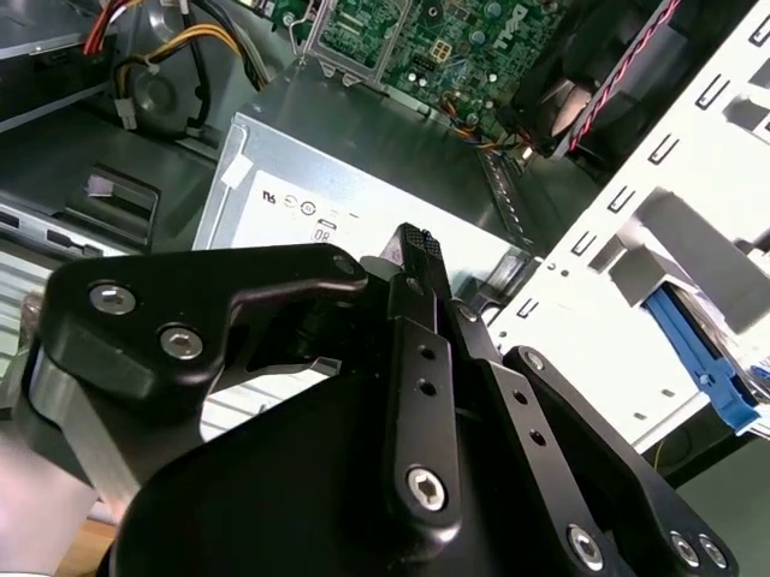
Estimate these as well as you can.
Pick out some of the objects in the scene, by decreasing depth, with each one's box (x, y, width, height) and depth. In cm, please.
1. yellow and black cable: [439, 93, 76, 57]; 31.8 cm
2. yellow and black cable: [113, 24, 128, 75]; 30.1 cm
3. green circuit board: [271, 0, 298, 141]; 29.3 cm
4. red and black cable: [83, 0, 46, 55]; 26.1 cm
5. black cooling fan: [498, 0, 258, 171]; 19.2 cm
6. red and black cable: [569, 0, 112, 151]; 17.9 cm

